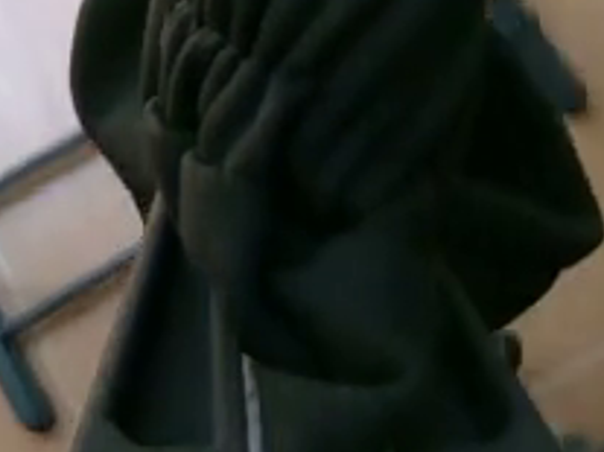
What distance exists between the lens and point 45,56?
113.5cm

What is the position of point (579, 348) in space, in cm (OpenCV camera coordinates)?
(31.4, 14.0, 113.5)

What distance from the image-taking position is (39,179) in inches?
43.53

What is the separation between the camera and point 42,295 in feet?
3.532

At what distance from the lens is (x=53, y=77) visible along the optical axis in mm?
1133

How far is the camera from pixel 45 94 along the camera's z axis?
1124mm

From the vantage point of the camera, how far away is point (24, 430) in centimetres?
103.8

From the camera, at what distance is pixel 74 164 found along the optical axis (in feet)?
3.654

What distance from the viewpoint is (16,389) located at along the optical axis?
3.380ft

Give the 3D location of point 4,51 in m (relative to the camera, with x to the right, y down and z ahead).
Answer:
(-0.369, -0.216, 1.136)

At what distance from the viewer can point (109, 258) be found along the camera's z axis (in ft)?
3.577
